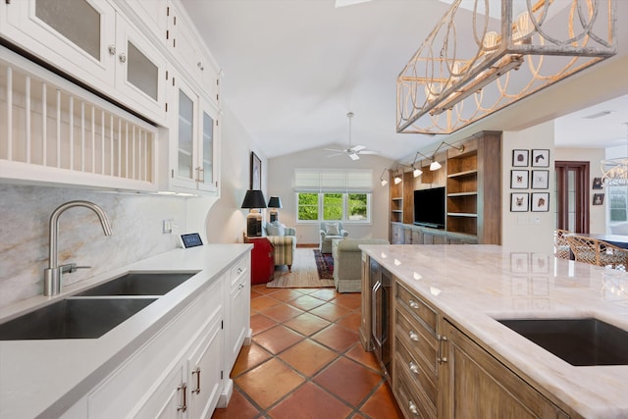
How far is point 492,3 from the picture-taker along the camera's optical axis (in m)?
2.18

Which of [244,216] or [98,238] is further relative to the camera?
[244,216]

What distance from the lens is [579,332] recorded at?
96cm

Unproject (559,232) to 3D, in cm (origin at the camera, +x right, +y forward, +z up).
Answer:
(437, 473, -40)

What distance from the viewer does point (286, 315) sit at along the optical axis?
10.0 ft

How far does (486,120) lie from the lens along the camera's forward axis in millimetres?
4020

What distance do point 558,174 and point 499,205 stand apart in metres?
3.83

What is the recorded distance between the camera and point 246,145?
17.6ft

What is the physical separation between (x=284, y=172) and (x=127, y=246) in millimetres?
6799

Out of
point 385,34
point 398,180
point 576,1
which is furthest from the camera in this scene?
point 398,180

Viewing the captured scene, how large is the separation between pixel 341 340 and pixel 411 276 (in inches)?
55.5

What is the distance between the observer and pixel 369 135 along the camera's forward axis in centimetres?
661

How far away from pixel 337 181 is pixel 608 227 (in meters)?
6.56

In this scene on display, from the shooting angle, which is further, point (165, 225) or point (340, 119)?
point (340, 119)

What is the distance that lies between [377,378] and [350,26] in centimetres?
305

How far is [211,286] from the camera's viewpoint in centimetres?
152

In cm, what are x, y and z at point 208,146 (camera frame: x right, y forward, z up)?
(-88, 222, 53)

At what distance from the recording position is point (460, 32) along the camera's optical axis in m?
2.50

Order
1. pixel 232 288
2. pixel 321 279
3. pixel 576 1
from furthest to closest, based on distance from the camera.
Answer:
1. pixel 321 279
2. pixel 232 288
3. pixel 576 1

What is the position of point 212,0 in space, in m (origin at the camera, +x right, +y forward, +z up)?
(-0.75, 1.95, 1.53)

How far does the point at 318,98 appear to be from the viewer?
14.1 feet

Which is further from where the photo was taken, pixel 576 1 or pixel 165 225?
pixel 165 225

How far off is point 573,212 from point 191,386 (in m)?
8.05
